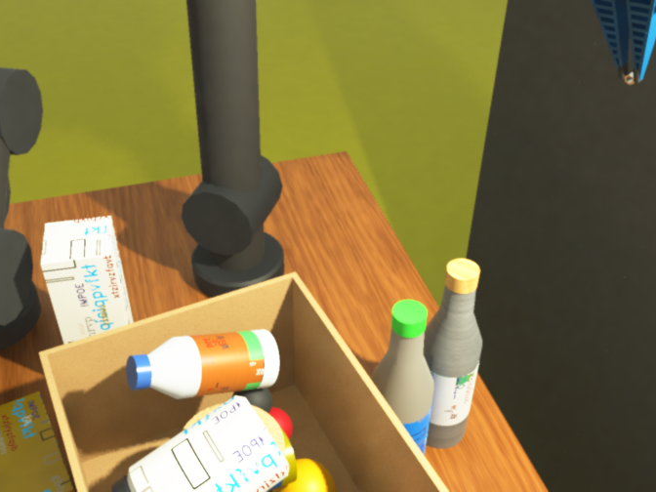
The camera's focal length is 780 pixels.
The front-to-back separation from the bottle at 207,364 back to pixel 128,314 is 20.7 centimetres.
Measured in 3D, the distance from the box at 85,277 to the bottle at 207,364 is 19.8 centimetres.
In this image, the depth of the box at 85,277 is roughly 79.9 centimetres.
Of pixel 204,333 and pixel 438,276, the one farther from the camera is pixel 438,276.
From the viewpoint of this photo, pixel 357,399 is 72.2 centimetres away.
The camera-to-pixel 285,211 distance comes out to 116.9 centimetres.
